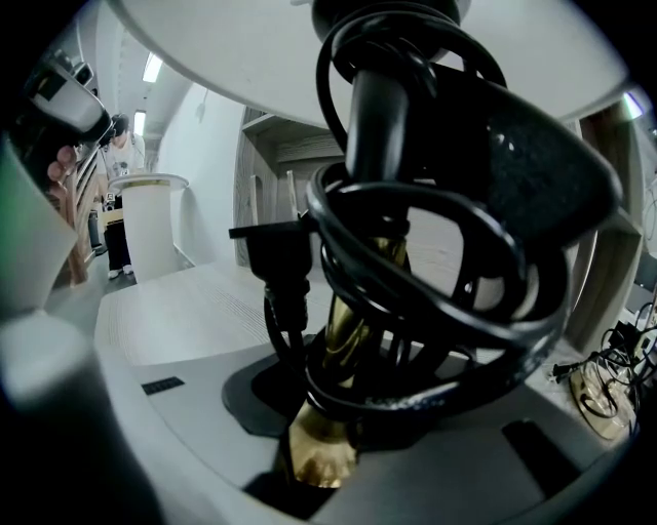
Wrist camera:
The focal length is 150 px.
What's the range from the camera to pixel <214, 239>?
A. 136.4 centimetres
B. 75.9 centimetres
B
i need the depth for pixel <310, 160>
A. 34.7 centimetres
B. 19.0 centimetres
A
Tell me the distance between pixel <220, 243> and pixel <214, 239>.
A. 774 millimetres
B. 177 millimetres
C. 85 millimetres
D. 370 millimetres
C
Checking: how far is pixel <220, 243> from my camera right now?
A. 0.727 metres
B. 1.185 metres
A
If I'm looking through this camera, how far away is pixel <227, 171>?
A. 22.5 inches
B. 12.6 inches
A
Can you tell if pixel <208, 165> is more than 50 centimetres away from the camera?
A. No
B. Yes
B
